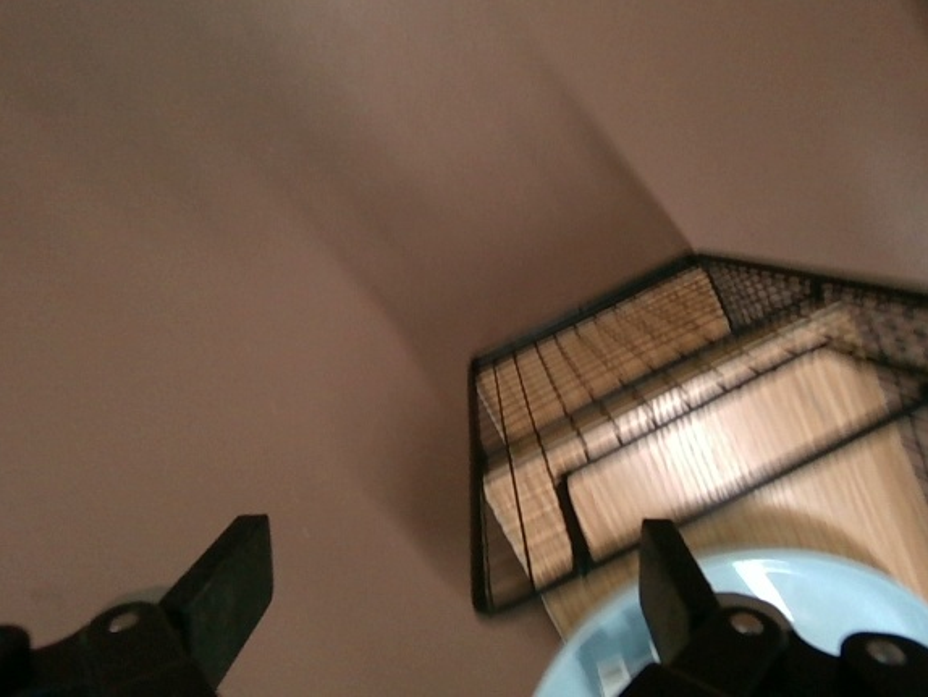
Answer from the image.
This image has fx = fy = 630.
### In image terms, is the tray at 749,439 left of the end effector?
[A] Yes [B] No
[B]

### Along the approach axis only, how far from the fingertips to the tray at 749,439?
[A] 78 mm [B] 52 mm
[A]

